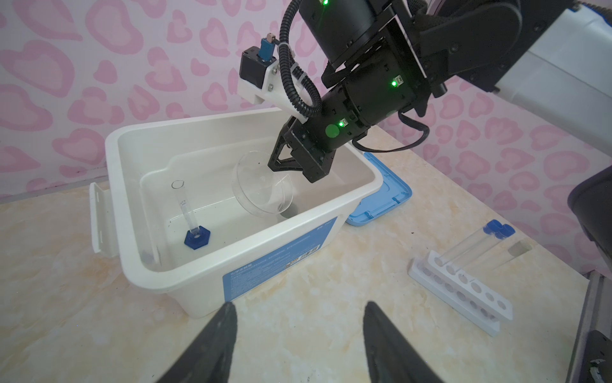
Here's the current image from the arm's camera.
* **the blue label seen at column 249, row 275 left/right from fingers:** 6 cm to the left.
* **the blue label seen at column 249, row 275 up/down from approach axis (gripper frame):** 13 cm down.
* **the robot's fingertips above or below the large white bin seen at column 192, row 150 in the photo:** Below.
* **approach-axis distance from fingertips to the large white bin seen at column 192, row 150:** 28 cm.
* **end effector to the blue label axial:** 15 cm.
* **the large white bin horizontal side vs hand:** Left.
